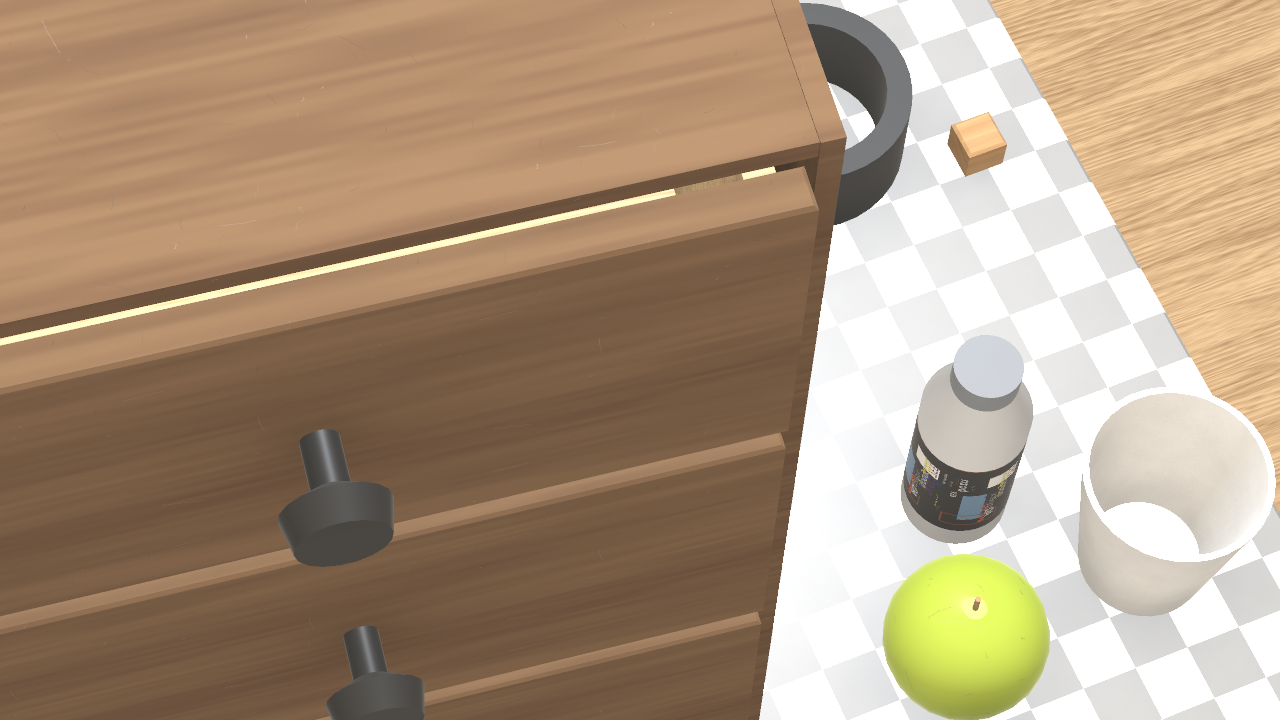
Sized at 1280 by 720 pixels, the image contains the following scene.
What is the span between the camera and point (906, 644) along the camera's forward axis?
3.887ft

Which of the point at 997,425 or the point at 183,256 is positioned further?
the point at 997,425

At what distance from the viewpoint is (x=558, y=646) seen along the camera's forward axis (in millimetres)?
815

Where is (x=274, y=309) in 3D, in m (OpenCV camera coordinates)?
(-0.081, -0.011, 0.605)

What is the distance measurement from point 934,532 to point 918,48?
0.27 metres

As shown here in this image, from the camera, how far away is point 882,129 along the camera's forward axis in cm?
131.1

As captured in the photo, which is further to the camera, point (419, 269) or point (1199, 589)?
point (1199, 589)

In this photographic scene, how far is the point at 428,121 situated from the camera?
0.62 meters

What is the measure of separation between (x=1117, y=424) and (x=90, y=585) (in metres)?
0.62

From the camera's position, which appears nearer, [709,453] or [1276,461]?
[709,453]

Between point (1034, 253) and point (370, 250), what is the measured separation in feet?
2.53

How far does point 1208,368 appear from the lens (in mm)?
2274

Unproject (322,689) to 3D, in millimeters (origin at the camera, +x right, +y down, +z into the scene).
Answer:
(-92, 96, 796)

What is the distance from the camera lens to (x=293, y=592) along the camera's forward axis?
0.73 m

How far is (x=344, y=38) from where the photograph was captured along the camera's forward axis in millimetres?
628

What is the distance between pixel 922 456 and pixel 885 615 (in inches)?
2.84

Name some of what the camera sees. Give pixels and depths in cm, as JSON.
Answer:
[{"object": "bottle", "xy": [967, 442], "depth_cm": 117.8}, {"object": "cup", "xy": [1168, 497], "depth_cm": 126.2}]

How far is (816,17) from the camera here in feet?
4.39
